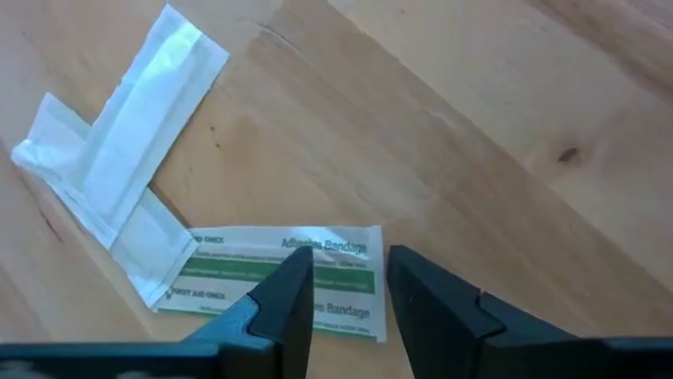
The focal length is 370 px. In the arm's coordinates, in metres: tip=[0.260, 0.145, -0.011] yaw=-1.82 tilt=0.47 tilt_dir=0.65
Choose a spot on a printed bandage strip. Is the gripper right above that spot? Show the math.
Printed bandage strip: pixel (343, 278)
Where the gripper would land: (363, 262)
Offset right in the picture ≈ -0.006 m
Offset up in the picture ≈ -0.006 m
Picture right, in the arm's axes = (cos(yaw), sin(yaw)) = (cos(-1.82), sin(-1.82)) = (-0.247, -0.969)
Picture up, in the arm's axes = (-sin(yaw), cos(yaw)) = (0.969, -0.247)
Move = offset right × picture right + offset up × picture up = -0.006 × (-0.247, -0.969) + (-0.006) × (0.969, -0.247) = (-0.004, 0.007) m
Target = tip + move = (0.260, 0.145) + (-0.004, 0.007) = (0.256, 0.152) m
Length of the move = √((-0.004)² + 0.007²) = 0.008 m
Lined up (within 0.02 m)? 0.008 < 0.02, so yes
